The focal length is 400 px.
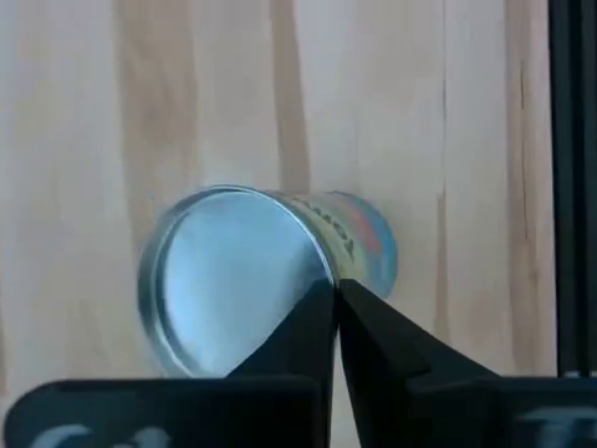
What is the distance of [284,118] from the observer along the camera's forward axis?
8.75 inches

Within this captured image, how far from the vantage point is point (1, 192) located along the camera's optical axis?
23.9 centimetres

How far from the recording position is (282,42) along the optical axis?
0.725 ft

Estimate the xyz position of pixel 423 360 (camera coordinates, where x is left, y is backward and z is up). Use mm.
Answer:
(-20, -63, -22)

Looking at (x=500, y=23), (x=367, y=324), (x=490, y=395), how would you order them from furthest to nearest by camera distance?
(x=500, y=23)
(x=367, y=324)
(x=490, y=395)

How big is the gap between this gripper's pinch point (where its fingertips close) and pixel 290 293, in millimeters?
17

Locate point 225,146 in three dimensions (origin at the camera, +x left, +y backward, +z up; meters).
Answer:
(0.041, -0.226, 0.043)

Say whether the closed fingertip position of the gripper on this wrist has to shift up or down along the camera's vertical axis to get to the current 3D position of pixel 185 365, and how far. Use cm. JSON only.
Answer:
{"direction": "down", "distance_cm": 2.6}

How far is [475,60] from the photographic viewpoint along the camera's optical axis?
0.211m

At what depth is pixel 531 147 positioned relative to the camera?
0.210m

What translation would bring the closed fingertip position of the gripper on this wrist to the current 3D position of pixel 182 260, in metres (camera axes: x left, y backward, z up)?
(0.047, -0.021, 0.008)

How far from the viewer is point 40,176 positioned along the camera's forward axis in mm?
237

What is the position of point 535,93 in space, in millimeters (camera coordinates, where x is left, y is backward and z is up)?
(-123, -209, 68)

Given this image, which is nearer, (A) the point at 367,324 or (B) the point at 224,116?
(A) the point at 367,324

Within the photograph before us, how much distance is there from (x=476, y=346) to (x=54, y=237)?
0.249m

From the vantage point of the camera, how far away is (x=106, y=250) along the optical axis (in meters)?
0.234

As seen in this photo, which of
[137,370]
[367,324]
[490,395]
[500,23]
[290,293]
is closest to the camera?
[490,395]

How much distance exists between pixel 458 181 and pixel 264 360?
0.181 m

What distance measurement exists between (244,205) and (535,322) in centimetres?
17.8

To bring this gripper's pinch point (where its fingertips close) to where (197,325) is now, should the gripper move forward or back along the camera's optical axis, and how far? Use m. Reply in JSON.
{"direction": "forward", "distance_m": 0.021}

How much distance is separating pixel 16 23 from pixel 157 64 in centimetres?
9.0

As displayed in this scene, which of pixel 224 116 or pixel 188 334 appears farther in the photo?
pixel 224 116

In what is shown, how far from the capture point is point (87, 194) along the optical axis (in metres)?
0.234

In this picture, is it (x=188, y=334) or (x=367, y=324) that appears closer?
(x=367, y=324)

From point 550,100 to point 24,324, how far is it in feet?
1.062

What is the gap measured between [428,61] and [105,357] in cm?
24.8

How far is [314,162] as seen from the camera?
0.726 feet
